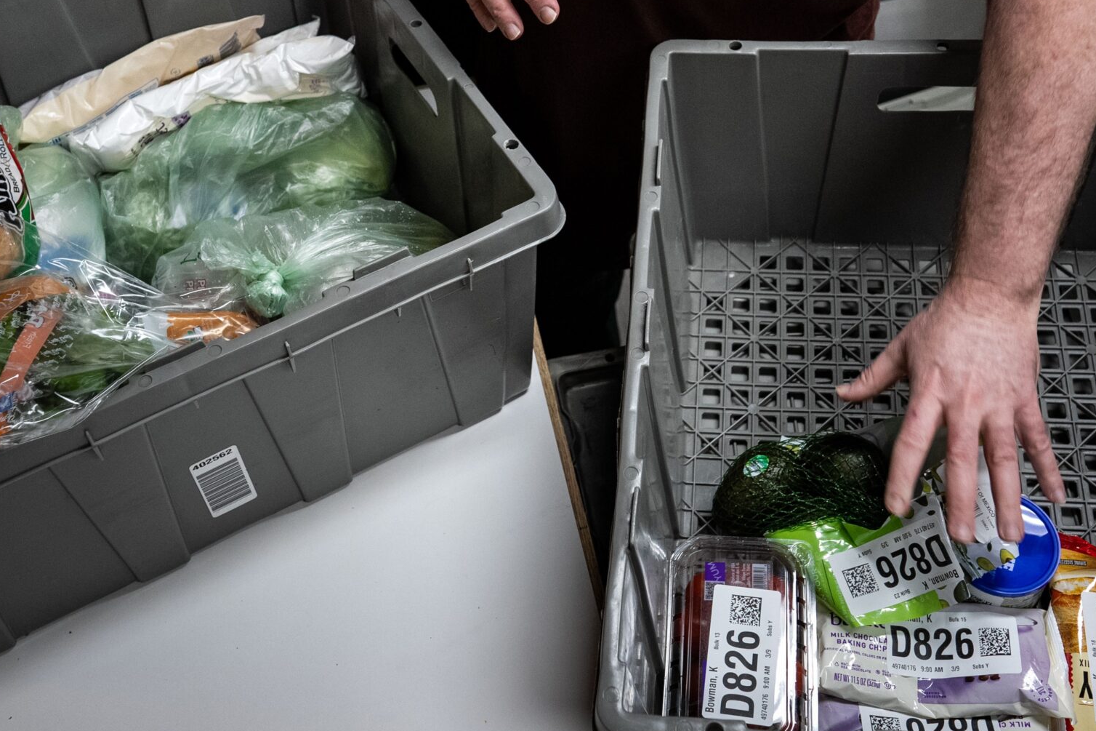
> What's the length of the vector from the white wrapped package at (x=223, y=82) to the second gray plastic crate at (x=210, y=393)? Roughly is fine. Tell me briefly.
Looks like 408 mm.
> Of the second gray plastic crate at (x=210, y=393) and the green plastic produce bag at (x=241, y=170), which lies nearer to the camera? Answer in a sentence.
The second gray plastic crate is closest.
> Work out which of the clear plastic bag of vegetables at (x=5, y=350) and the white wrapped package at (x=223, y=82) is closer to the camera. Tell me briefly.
Looks like the clear plastic bag of vegetables.
